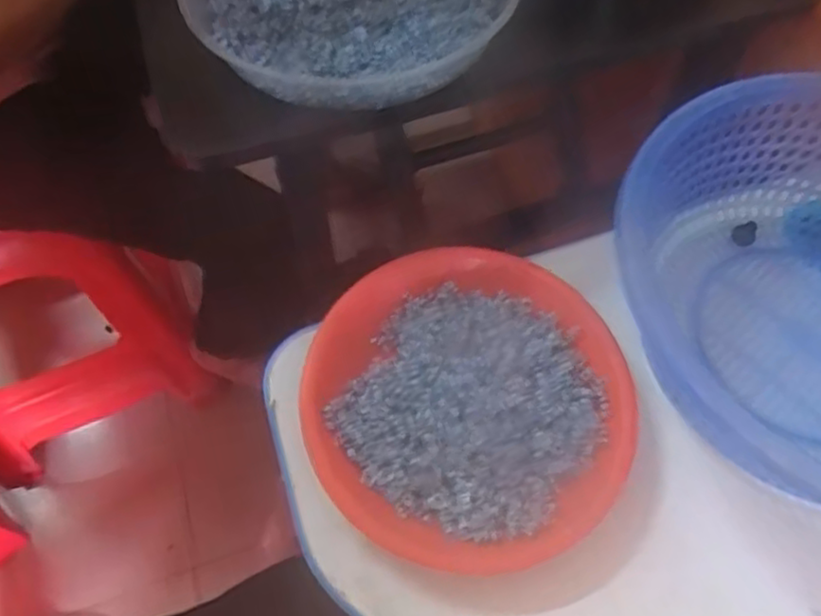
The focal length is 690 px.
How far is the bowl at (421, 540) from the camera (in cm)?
41.7
